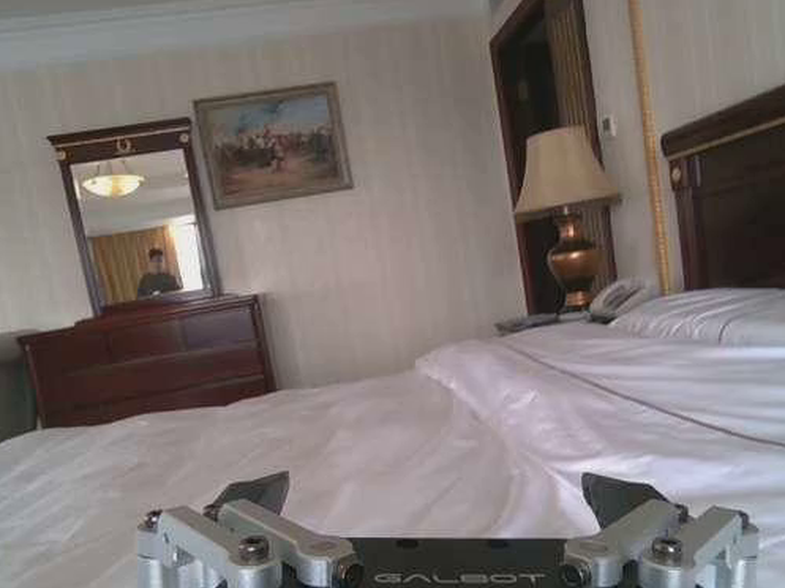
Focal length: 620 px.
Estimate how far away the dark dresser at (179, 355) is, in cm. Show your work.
Real span ≈ 113.1 cm
Edge pixels: (32, 378), (264, 343)
Apparent span = √((264 − 32)² + (378 − 343)²) = 235 px
Distance = focal length × real span / apparent span = 620 × 113.1 / 235 = 298.4 cm
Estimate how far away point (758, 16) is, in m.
1.64
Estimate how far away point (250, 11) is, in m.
3.42
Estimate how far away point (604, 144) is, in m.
2.55
